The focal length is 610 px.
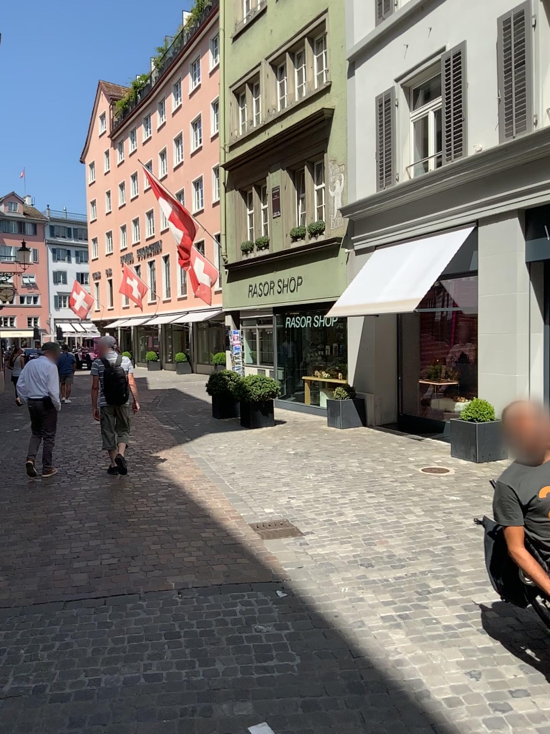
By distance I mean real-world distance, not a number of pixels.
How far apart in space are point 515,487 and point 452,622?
0.95 m

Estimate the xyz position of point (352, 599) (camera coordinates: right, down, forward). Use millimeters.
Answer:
(475, 1459, 3805)

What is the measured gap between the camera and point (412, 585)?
4.00m

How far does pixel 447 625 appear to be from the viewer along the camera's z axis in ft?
11.3

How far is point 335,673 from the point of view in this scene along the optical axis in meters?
2.97

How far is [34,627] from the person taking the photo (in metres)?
3.46

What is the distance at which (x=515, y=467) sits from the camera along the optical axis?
3168mm

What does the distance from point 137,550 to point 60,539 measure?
27.9 inches

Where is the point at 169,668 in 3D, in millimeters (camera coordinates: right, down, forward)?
(-528, 1494, 3012)

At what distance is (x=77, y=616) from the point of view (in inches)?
141

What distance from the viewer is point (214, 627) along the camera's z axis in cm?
343

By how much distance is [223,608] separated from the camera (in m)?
3.69

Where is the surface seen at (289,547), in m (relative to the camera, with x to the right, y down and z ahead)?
(0.10, 1.40, 4.69)

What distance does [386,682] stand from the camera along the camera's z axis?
2902 millimetres
